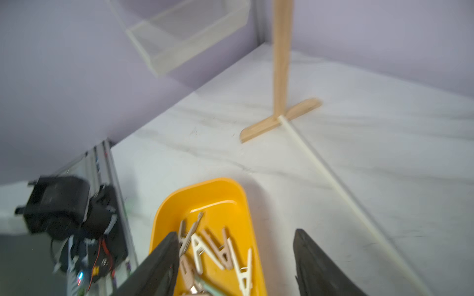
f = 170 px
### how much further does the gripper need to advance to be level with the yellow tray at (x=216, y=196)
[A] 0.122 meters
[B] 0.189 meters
B

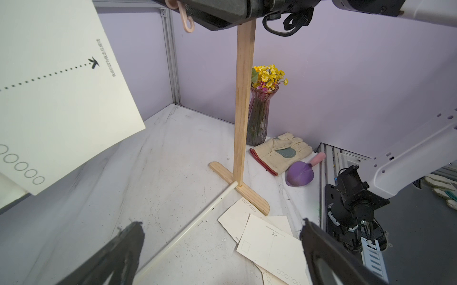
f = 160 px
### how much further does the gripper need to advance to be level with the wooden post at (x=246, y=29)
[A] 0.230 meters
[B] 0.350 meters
A

